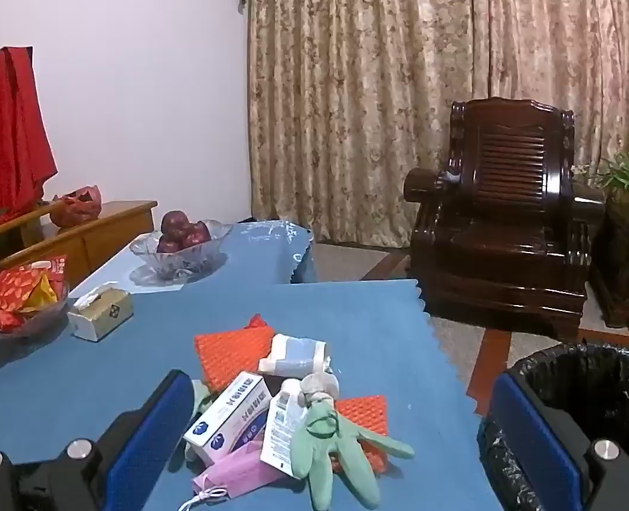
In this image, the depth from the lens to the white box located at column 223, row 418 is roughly 0.318 meters.
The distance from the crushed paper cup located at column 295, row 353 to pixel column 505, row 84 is 1.979 meters.
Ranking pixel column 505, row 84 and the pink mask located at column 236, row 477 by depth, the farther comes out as pixel column 505, row 84.
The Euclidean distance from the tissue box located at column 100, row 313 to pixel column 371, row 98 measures 2.113 meters.
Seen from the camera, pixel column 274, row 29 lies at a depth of 2.357 meters.
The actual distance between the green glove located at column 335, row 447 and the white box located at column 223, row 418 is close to 0.112 meters.
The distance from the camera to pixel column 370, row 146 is 2.304 meters.
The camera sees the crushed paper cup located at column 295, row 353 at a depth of 0.436 meters.
